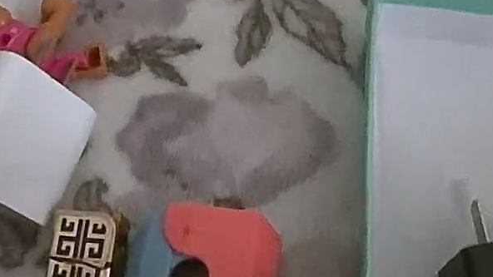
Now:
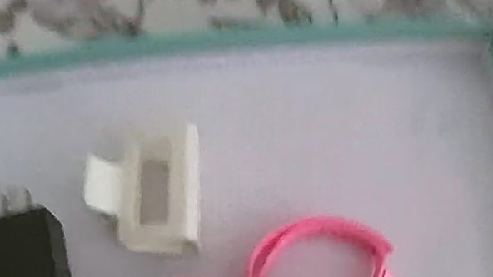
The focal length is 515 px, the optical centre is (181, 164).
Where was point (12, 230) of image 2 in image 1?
out of view
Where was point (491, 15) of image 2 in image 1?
out of view
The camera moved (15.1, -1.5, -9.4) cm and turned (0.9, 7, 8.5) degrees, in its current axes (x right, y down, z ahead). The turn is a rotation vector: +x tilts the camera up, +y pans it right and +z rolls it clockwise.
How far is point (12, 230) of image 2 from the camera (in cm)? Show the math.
In image 1: out of view, so can't triangulate
Depth ≈ 20.8 cm
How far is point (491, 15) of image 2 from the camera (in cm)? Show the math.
In image 1: out of view, so can't triangulate
Depth ≈ 25.6 cm
